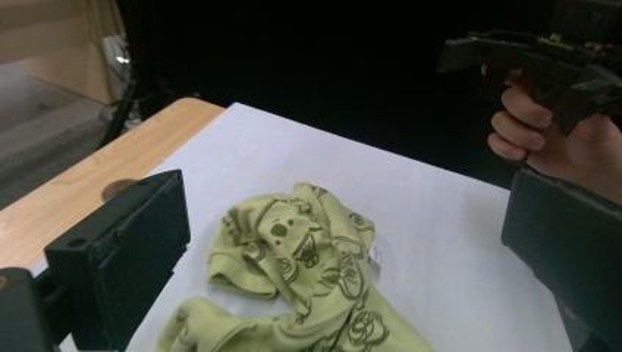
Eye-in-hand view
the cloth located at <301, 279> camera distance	28.9 cm.
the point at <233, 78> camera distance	127.5 cm.
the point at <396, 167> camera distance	49.0 cm.
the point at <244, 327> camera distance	19.9 cm.
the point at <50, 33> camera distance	123.4 cm.
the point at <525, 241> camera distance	8.5 cm.
